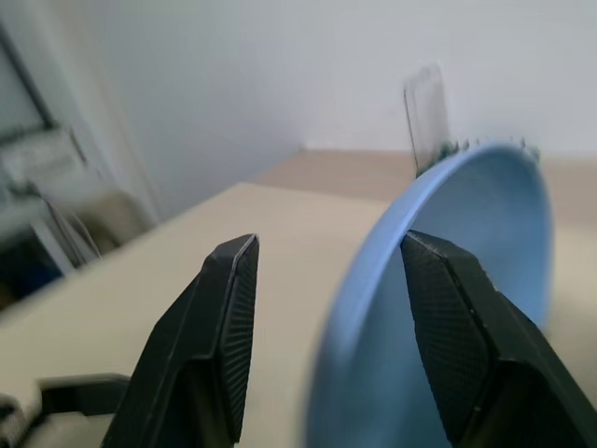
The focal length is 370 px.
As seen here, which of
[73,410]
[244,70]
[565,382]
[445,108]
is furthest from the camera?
[244,70]

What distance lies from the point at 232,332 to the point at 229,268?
0.014m

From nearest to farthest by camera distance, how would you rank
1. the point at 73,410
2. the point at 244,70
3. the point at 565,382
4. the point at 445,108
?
1. the point at 565,382
2. the point at 73,410
3. the point at 445,108
4. the point at 244,70

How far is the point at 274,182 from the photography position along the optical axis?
2.499 ft

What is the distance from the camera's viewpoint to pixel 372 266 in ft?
0.294

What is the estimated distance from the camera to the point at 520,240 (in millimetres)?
173

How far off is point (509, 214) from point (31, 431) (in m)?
0.311

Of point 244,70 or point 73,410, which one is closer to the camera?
point 73,410

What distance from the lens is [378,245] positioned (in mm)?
94

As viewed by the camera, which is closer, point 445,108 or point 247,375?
point 247,375

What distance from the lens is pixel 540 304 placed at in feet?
0.574

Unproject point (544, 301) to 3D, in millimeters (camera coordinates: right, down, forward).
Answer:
(122, 37, 176)

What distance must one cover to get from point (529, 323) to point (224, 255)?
0.059 meters

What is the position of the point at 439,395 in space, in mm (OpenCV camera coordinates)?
(30, 35, 74)

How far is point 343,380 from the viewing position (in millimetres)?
84

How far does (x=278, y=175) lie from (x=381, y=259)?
70.7cm

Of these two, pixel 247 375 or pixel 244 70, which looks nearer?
pixel 247 375

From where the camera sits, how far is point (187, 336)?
0.205 ft

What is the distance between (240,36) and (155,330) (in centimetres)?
88.6

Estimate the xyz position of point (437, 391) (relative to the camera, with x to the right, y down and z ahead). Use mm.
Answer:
(30, 35, 75)

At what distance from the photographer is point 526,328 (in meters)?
0.062

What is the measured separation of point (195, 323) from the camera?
6.4 cm
